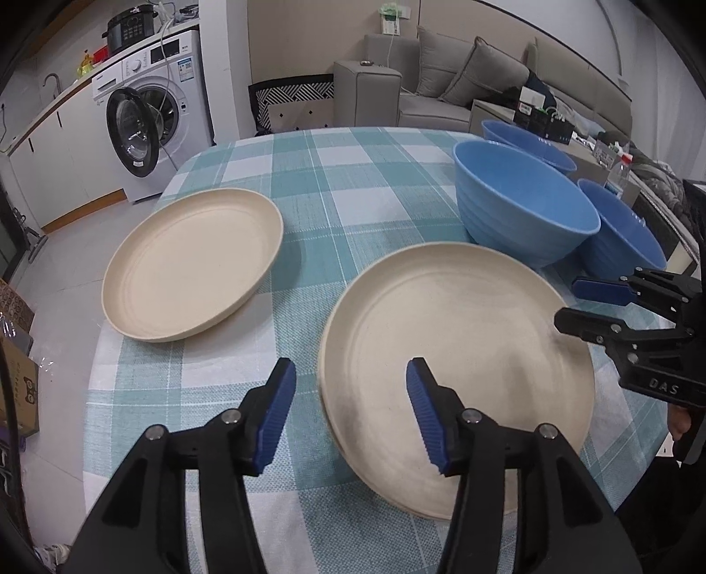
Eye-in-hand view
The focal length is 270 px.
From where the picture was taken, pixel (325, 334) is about 6.1 inches away.
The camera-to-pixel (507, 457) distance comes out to 2.4 inches.
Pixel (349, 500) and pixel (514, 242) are 8.7 inches apart.
